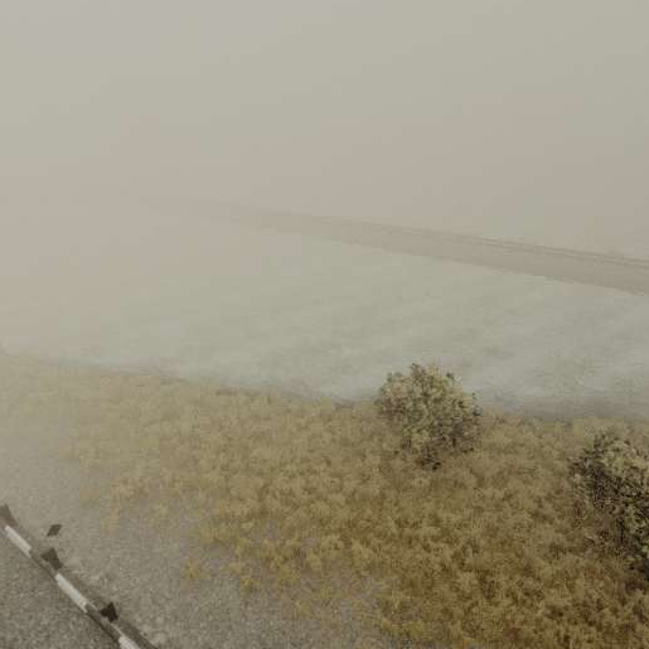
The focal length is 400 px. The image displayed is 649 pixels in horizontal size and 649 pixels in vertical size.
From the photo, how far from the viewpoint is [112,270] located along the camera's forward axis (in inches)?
1160

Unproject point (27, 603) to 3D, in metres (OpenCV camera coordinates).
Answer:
(-6.11, 5.71, 8.36)

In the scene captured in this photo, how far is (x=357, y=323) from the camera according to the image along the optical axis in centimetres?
2142

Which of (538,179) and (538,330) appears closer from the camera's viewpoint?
(538,330)

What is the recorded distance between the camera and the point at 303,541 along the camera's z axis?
9.94 meters

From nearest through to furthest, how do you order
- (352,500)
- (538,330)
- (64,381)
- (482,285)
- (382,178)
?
(352,500) → (64,381) → (538,330) → (482,285) → (382,178)

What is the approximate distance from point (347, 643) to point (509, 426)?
25.8 ft

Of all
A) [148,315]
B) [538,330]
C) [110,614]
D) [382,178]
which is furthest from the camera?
[382,178]

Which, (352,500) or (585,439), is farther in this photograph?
(585,439)

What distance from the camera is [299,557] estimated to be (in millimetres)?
9507

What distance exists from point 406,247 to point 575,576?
25.8m

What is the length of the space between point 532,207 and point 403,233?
2699cm

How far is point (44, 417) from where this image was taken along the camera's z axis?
1379 centimetres

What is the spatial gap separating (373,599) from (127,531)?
6.10 meters

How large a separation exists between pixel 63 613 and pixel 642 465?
12289mm

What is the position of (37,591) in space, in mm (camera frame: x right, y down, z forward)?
(-6057, 5618, 8577)

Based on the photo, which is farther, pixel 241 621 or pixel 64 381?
pixel 64 381

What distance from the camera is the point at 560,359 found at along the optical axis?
18074 mm

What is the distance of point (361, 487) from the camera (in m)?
11.1

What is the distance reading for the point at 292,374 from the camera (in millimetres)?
16883

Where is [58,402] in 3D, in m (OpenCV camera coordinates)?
(-9.64, 2.81, 14.61)

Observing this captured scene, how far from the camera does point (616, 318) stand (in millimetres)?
21950
